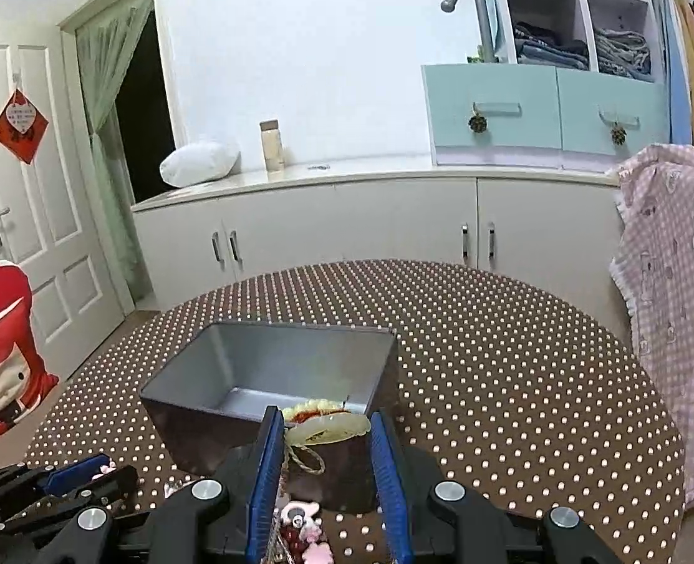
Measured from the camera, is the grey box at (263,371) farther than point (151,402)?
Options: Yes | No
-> Yes
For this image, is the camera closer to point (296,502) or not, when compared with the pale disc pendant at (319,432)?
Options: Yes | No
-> No
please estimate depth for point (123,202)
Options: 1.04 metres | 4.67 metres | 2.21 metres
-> 2.21 metres
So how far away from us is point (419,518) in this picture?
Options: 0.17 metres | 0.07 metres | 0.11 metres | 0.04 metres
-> 0.07 metres
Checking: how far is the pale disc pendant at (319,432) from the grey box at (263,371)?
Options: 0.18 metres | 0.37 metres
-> 0.18 metres
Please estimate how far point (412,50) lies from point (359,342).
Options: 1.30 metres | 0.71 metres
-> 1.30 metres
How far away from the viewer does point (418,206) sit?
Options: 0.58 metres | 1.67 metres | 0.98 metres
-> 0.98 metres
